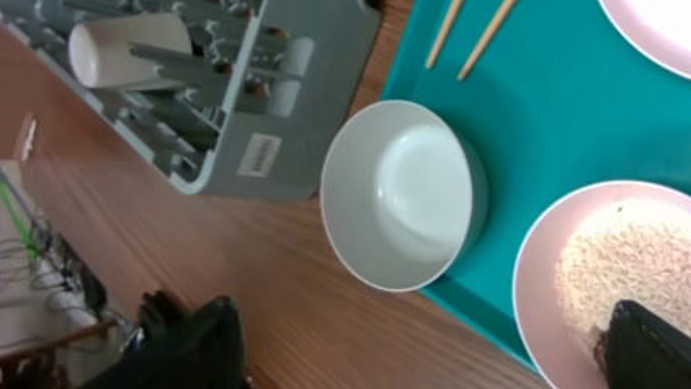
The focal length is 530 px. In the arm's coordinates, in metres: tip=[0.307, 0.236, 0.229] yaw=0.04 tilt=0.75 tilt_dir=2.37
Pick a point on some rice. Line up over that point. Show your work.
Rice: at (642, 255)
Where the gripper would land: (650, 231)
Offset right in the picture: about -0.005 m
Offset up in the picture: about -0.014 m
Picture right, in the arm's axes = (cos(yaw), sin(yaw)) = (cos(0.04), sin(0.04)) = (0.999, 0.040)
Picture up, in the arm's axes = (-sin(yaw), cos(yaw)) = (-0.040, 0.999)
Move = offset right * picture right + offset up * picture up = -0.005 * (0.999, 0.040) + (-0.014) * (-0.040, 0.999) = (-0.004, -0.014) m
Target = tip + move = (0.307, 0.236) + (-0.004, -0.014) = (0.303, 0.222) m
Length of the move = sqrt((-0.004)^2 + (-0.014)^2) = 0.015 m
Lined up before moving (within 0.02 m)? 0.015 < 0.02, so yes
